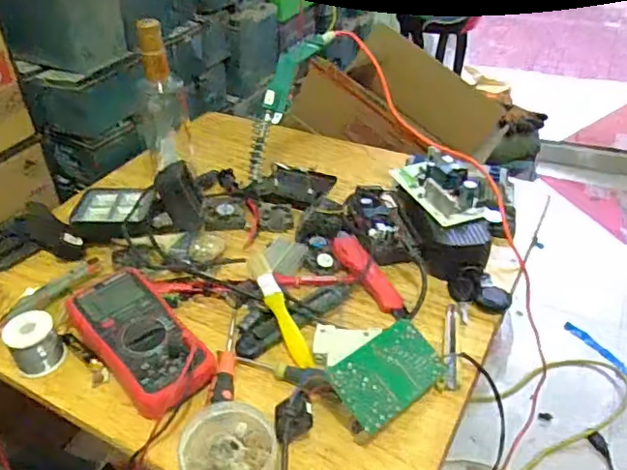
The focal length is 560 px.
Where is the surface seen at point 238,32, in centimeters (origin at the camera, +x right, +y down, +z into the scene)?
(-16.4, -44.3, 121.6)

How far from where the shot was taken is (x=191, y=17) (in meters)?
1.08

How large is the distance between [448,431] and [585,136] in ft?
5.27

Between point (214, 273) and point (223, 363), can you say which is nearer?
point (223, 363)

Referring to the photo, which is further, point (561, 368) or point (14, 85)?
point (561, 368)

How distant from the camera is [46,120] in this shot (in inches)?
36.03

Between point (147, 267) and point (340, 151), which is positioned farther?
point (340, 151)

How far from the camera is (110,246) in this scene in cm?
77.2

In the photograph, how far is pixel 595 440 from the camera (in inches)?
43.99

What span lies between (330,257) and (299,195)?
0.15 meters

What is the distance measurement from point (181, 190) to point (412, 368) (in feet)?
1.32

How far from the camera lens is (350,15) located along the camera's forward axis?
1702mm

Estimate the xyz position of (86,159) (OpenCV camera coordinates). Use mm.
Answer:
(-406, -136, 981)

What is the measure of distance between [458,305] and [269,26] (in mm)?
900

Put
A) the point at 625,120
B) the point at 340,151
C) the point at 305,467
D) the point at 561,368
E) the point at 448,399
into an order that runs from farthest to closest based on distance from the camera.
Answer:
the point at 625,120, the point at 561,368, the point at 340,151, the point at 448,399, the point at 305,467

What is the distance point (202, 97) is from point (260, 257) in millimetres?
617

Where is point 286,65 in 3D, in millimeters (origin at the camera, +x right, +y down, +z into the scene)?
(-38, -242, 798)

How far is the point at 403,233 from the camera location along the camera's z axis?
2.413ft

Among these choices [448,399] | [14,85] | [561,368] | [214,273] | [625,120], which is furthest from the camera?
[625,120]

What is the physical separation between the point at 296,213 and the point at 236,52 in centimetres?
57.8

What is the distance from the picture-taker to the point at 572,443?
1.13 metres

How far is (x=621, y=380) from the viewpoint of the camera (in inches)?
48.41

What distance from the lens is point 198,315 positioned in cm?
66.5
